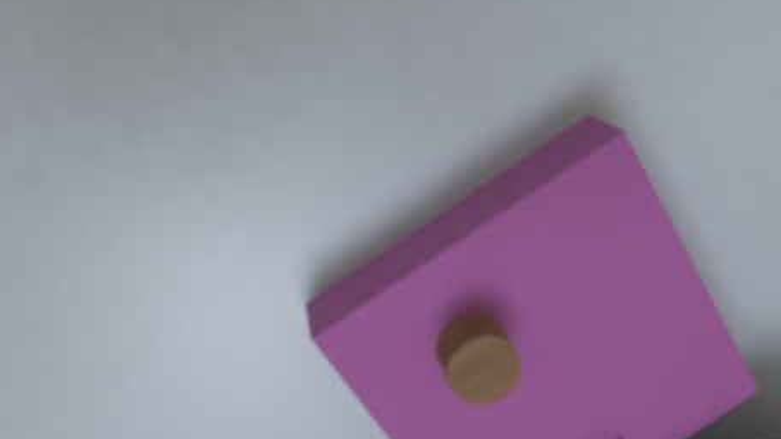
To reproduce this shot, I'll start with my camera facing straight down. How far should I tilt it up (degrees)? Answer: 18
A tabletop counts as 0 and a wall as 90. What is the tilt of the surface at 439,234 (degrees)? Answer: 90
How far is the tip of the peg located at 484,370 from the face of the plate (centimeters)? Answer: 2
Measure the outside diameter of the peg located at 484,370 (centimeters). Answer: 2
